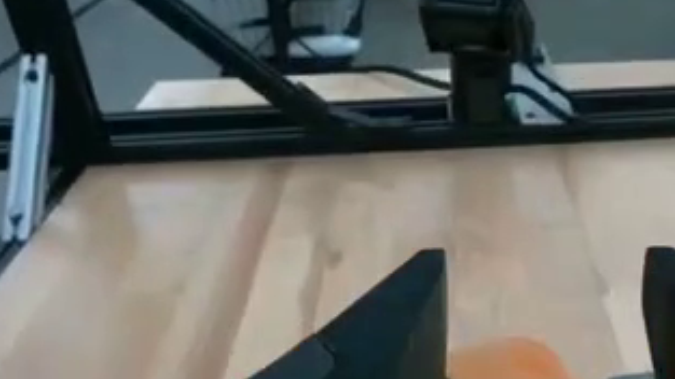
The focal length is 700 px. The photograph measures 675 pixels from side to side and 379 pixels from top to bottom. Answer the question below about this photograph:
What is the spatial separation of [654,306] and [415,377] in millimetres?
39

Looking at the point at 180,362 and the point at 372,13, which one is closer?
the point at 180,362

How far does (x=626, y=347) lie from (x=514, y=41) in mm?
283

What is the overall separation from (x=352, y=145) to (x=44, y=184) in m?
0.24

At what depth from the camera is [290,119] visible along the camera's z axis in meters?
0.64

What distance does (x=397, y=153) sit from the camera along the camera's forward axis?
0.60 m

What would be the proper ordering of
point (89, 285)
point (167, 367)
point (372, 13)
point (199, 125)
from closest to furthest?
point (167, 367) → point (89, 285) → point (199, 125) → point (372, 13)

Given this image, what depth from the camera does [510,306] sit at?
0.43 meters

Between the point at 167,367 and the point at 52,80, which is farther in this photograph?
the point at 52,80

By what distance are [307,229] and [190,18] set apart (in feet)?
0.62

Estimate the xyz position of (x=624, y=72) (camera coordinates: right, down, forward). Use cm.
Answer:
(29.1, -12.0, 66.6)

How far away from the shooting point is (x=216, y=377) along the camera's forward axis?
416 millimetres

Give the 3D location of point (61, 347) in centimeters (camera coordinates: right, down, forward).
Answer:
(-15.9, 9.3, 45.6)

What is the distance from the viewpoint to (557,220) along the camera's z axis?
49.4cm

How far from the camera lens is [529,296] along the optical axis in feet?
1.42

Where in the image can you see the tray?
(535,369)

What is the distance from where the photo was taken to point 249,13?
2.45m

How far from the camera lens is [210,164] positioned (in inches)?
24.45
